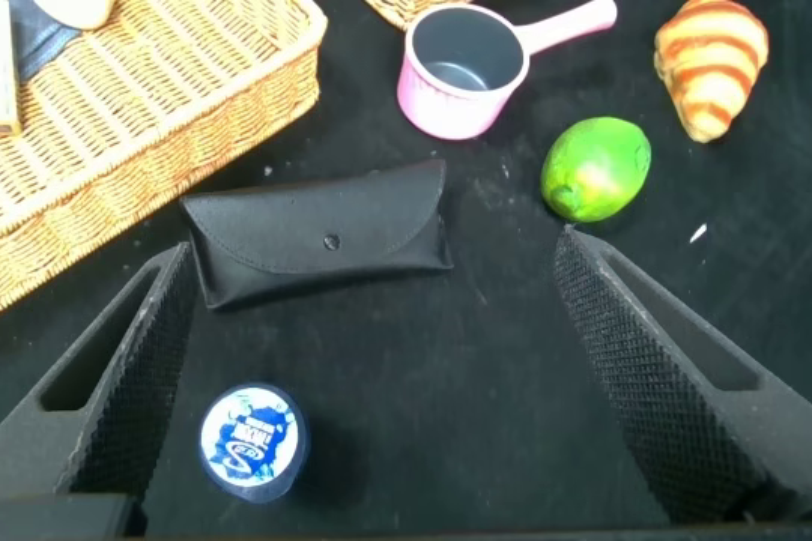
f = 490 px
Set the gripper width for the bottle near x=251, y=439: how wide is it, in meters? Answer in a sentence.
For the bottle near x=251, y=439, the width is 0.046 m.
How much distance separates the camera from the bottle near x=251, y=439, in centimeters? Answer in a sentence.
In this image, the depth of the bottle near x=251, y=439 is roughly 20.6 cm.
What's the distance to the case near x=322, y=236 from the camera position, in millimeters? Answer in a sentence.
Along the camera's viewing axis, the case near x=322, y=236 is 300 mm out.
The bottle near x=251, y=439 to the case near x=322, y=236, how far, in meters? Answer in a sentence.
A string stretched from the bottle near x=251, y=439 to the case near x=322, y=236 would measure 0.135 m.
